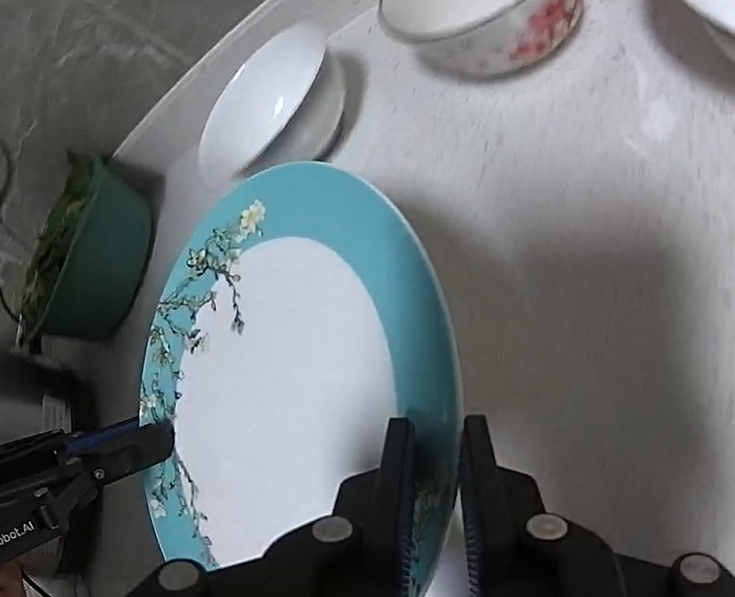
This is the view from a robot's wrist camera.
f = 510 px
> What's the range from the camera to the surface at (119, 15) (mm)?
338 mm
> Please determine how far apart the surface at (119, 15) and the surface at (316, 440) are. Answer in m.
0.384 m
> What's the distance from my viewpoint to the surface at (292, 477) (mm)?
178 mm
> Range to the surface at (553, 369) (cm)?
19.6 cm
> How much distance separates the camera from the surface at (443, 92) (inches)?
11.0 in
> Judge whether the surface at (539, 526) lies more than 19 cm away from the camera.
no
